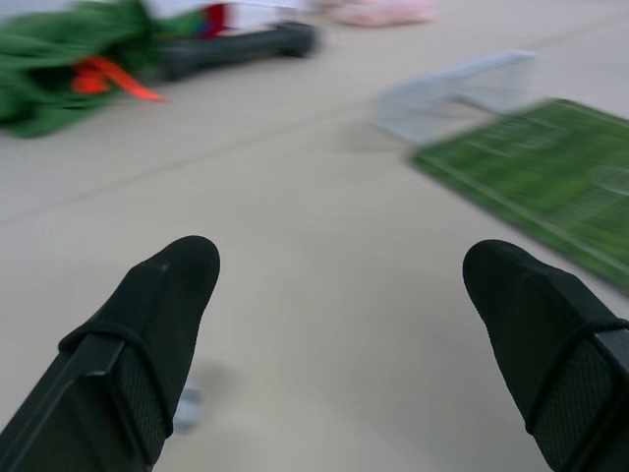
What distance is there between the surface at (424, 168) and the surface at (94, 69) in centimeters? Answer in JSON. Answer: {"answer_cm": 37.4}
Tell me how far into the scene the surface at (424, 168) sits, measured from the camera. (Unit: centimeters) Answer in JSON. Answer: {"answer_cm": 30.0}
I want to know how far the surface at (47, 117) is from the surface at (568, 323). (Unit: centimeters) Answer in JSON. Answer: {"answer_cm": 49.9}
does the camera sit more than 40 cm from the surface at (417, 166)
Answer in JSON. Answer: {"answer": false}
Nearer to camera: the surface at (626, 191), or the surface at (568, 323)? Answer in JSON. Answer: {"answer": "surface at (568, 323)"}
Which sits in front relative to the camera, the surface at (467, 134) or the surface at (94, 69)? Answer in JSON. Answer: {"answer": "surface at (467, 134)"}
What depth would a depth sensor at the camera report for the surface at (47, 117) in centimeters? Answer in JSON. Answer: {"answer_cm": 41.0}
